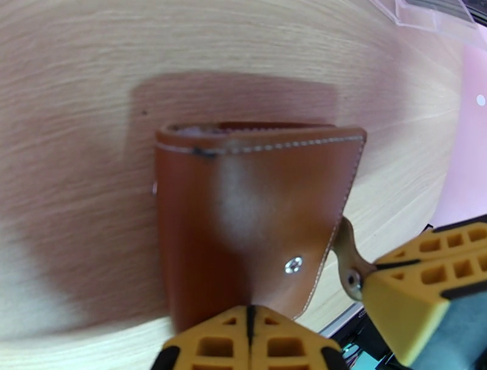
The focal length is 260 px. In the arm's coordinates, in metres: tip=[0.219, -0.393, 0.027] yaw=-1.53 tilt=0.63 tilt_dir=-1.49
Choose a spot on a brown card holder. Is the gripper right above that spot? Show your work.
Brown card holder: at (252, 195)
Spot straight below the gripper: (225, 288)
Offset right in the picture ≈ -0.001 m
Offset up in the picture ≈ 0.052 m
Picture right, in the arm's axes = (cos(yaw), sin(yaw)) = (cos(-1.53), sin(-1.53)) = (0.041, -0.999)
Picture up, in the arm's axes = (-sin(yaw), cos(yaw)) = (0.999, 0.041)
Move = offset right × picture right + offset up × picture up = -0.001 × (0.041, -0.999) + 0.052 × (0.999, 0.041) = (0.052, 0.003) m
New position = tip + move = (0.219, -0.393) + (0.052, 0.003) = (0.271, -0.390) m
Distance to move = √(0.052² + 0.003²) = 0.052 m
Lined up (within 0.02 m)? 0.052 ≥ 0.02, so no
